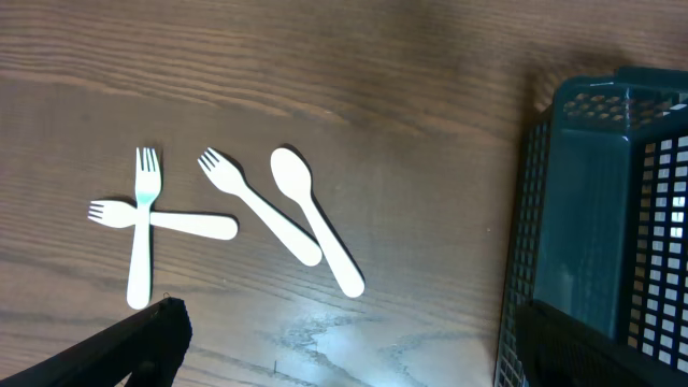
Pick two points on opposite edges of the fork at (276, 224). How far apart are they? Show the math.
Actual span ≈ 15.9 cm
Endpoints: (203, 155), (317, 263)
Span in pixels = √((317 − 203)² + (263 − 155)²) = 157 px
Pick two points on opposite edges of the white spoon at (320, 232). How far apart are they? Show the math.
Actual span ≈ 16.3 cm
Endpoints: (278, 148), (353, 297)
Span in pixels = √((353 − 278)² + (297 − 148)²) = 167 px
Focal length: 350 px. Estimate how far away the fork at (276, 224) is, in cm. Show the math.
Depth = focal length × actual span / span in pixels = 350 × 15.9 / 157 = 35.4 cm
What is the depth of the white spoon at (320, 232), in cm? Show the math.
Depth = focal length × actual span / span in pixels = 350 × 16.3 / 167 = 34.2 cm
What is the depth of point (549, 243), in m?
0.329
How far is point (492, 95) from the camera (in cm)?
34.3
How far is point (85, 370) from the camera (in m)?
0.063
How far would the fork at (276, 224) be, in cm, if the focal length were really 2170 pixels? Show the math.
Depth = focal length × actual span / span in pixels = 2170 × 15.9 / 157 = 219.8 cm
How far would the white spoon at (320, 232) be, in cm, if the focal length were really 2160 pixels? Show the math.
Depth = focal length × actual span / span in pixels = 2160 × 16.3 / 167 = 210.8 cm
